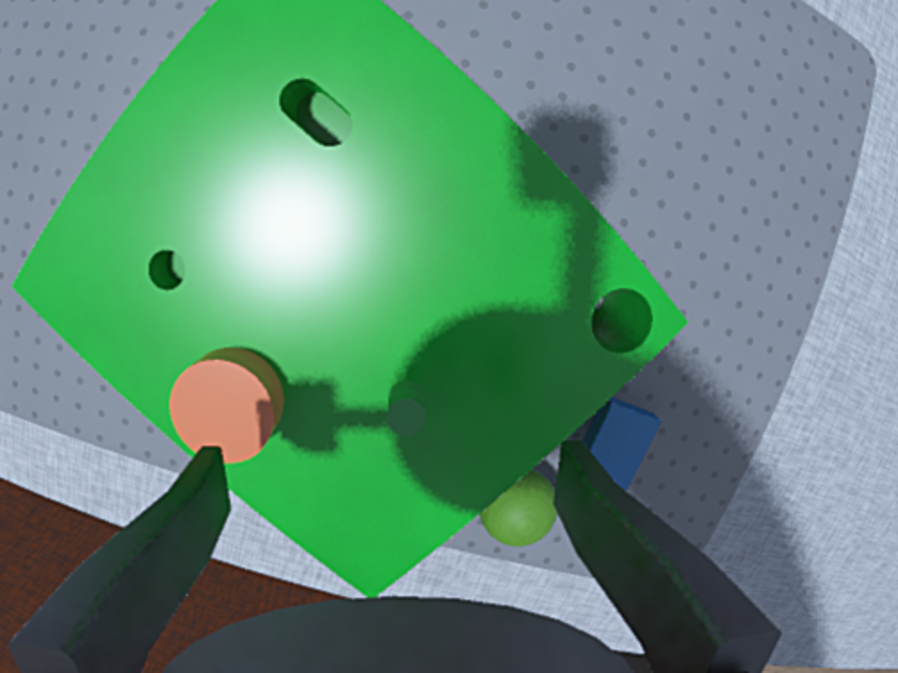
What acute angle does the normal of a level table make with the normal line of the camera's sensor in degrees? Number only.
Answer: 15
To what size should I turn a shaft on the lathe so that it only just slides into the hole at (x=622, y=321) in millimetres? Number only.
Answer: 25
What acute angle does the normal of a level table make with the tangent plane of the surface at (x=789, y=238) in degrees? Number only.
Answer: 90
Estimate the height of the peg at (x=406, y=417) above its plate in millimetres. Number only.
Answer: 21
